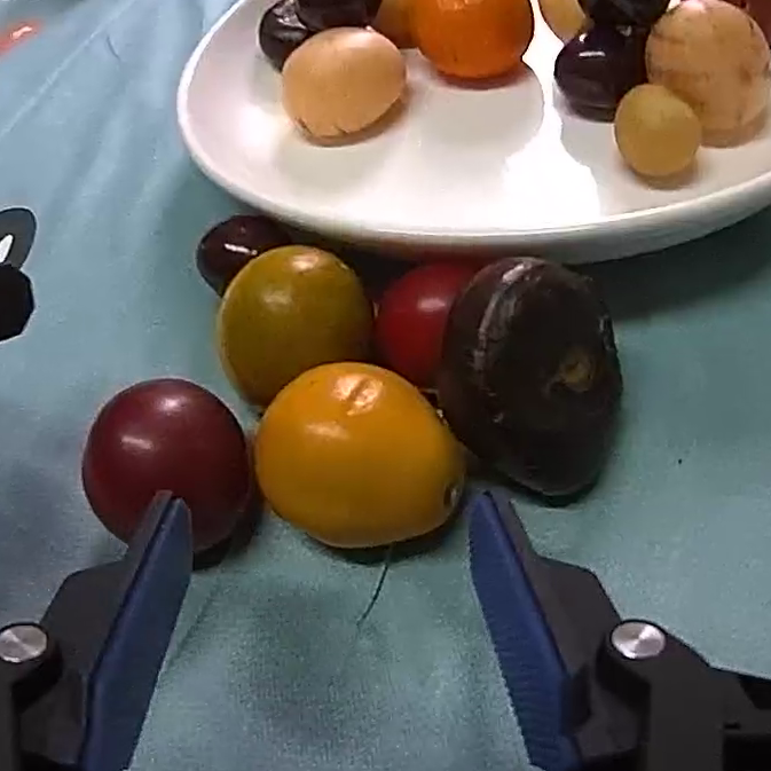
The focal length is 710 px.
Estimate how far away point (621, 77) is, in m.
0.202
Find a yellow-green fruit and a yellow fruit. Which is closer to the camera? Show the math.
Yellow-green fruit: pixel (291, 320), depth ≈ 15.7 cm
Yellow fruit: pixel (356, 455), depth ≈ 13.0 cm
Comparison: 13.0 < 15.7
Closer to the camera: yellow fruit
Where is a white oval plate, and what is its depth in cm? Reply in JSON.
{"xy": [456, 179], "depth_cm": 21.4}
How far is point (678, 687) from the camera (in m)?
0.065
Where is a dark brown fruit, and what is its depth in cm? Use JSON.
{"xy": [532, 375], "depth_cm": 13.2}
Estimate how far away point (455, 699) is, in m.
0.121
